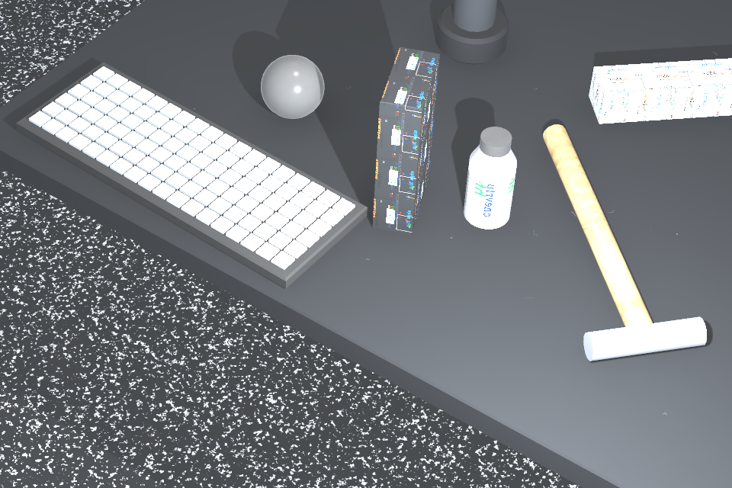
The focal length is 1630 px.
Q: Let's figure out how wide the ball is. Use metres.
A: 0.06 meters.
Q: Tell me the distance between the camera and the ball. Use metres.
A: 1.68 meters.
